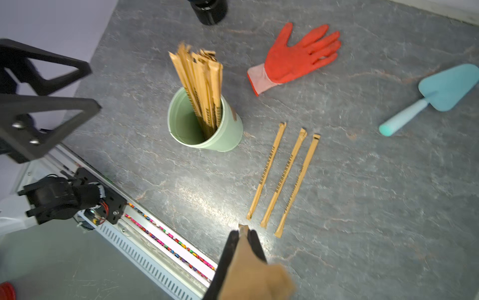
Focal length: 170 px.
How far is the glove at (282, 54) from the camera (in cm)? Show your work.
Actual size ≈ 19.9 cm
Edge pixels: (247, 71), (323, 36)
Size in the image = √((323 - 247)² + (71 - 36)²) = 84 px
Distance = focal length · actual size / size in the image = 170 · 19.9 / 84 = 40.3 cm
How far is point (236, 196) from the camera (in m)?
0.416
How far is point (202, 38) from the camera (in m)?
0.473
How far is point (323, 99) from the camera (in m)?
0.396
